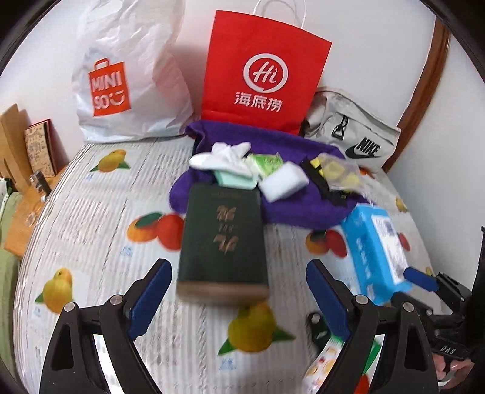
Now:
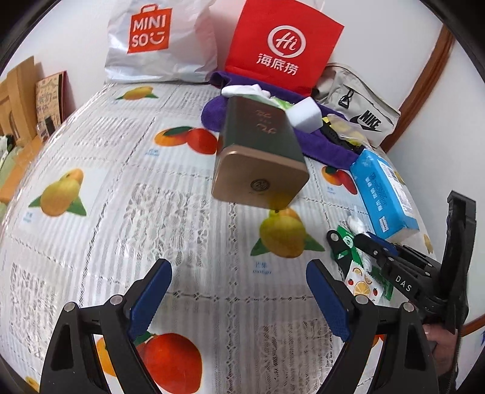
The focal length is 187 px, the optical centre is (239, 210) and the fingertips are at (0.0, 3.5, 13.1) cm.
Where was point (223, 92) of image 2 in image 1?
[192, 164]
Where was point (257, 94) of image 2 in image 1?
[226, 168]
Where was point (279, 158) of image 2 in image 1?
[237, 287]
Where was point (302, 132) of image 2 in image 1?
[283, 200]
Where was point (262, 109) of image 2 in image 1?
[227, 201]
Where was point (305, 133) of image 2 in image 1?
[287, 199]
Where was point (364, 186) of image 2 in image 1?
[354, 247]
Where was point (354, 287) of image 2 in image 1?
[324, 365]
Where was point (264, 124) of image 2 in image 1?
[223, 235]
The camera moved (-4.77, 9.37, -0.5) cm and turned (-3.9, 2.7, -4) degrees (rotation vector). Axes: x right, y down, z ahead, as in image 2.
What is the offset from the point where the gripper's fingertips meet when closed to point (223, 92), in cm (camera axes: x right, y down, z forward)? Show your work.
Same point in image 1: (192, 164)
Lens distortion: too large to triangulate
Depth by eye ≈ 23.9 cm
Right of the camera ≈ -2.4 cm
Down from the camera ≈ -17.6 cm
Offset = (right, down, depth) - fingertips = (-2.4, -17.6, 23.9) - (0.0, 3.5, 13.1) = (-2.4, -21.1, 10.8) cm
Between the fingers? no
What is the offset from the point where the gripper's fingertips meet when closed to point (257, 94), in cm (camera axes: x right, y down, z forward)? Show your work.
Same point in image 1: (226, 168)
Lens distortion: too large to triangulate
Depth by eye ≈ 23.0 cm
Right of the camera ≈ 2.5 cm
Down from the camera ≈ -16.6 cm
Offset = (right, down, depth) - fingertips = (2.5, -16.6, 23.0) - (0.0, 3.5, 13.1) = (2.5, -20.1, 9.9) cm
Between the fingers? no
